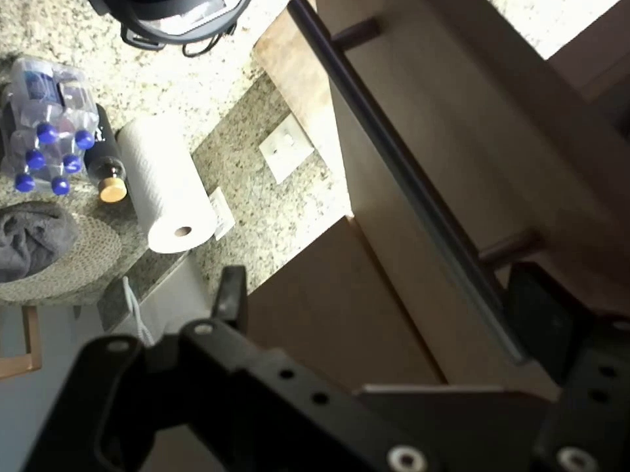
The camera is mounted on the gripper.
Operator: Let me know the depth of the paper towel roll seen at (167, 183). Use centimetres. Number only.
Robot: 102.3
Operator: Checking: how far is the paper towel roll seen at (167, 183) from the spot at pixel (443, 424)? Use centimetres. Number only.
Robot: 100.6
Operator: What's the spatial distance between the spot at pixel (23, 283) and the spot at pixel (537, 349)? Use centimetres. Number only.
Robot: 134.2
